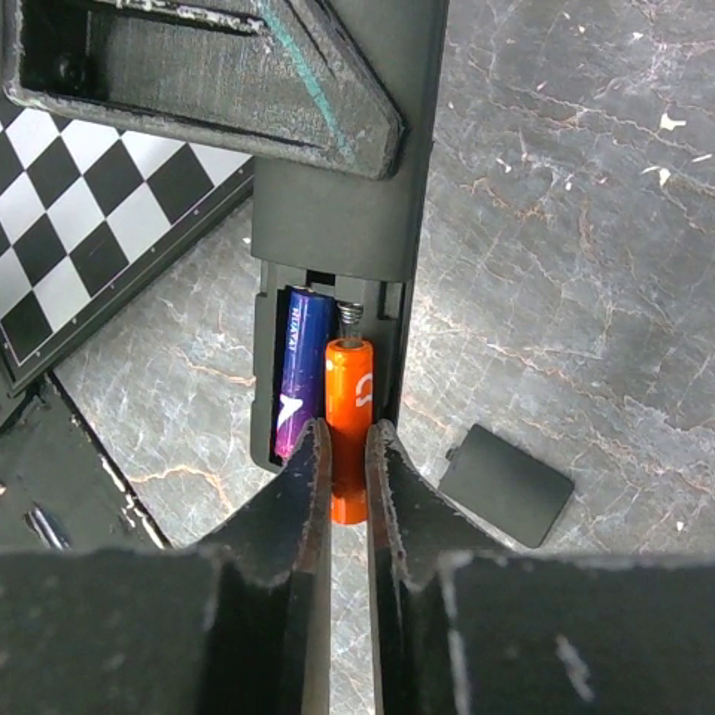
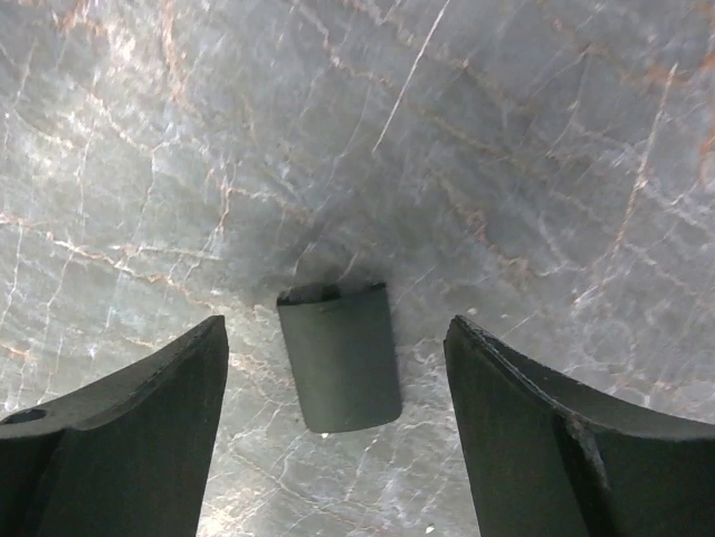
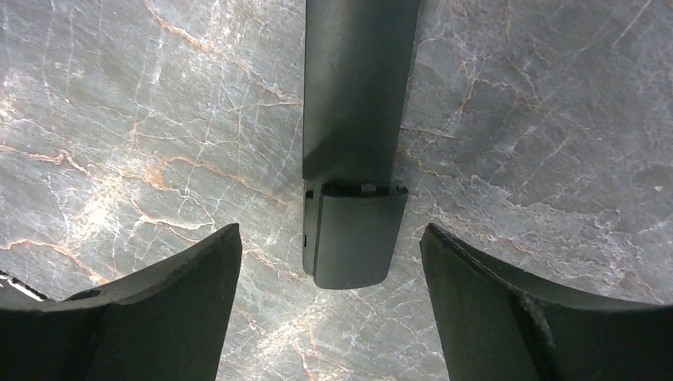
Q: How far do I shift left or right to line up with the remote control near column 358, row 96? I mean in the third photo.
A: Right 1.0 cm.
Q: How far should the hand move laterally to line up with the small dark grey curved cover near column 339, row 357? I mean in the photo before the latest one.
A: Right 0.1 cm.
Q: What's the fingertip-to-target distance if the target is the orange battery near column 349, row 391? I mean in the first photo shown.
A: 1.8 cm.
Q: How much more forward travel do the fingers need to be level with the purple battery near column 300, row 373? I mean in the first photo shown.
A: 0.9 cm.
